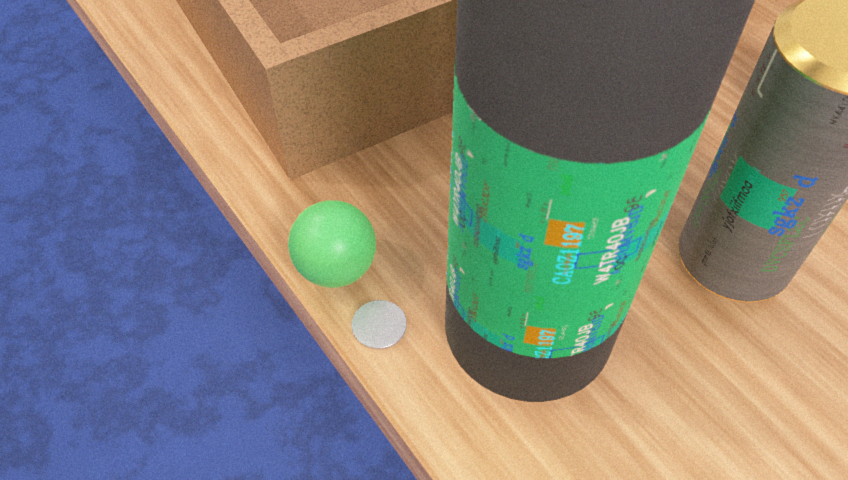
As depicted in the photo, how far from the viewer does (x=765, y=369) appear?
335mm

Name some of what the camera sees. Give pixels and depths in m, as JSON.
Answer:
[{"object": "ball", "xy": [332, 244], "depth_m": 0.331}]

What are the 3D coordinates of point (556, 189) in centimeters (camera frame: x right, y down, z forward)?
(3.7, -1.4, 21.6)

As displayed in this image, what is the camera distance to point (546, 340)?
0.283 m

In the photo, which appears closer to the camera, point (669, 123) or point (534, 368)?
point (669, 123)

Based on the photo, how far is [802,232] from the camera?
0.308 m

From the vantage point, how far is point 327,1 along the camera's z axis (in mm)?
483

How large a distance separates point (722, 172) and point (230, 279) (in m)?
1.121

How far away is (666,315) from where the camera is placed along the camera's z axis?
351 mm

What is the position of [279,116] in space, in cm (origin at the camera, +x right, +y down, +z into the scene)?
(-6.8, -5.8, 36.4)

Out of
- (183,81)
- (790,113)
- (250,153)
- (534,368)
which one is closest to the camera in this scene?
(790,113)

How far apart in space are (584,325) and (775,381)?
0.369ft

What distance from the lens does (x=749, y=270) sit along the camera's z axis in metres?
0.331

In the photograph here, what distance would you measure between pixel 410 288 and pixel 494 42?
7.30 inches

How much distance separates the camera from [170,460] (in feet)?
3.748

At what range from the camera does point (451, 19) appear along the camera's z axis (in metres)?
0.377

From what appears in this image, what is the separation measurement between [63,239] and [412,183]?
117.7 cm

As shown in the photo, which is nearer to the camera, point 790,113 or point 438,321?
point 790,113
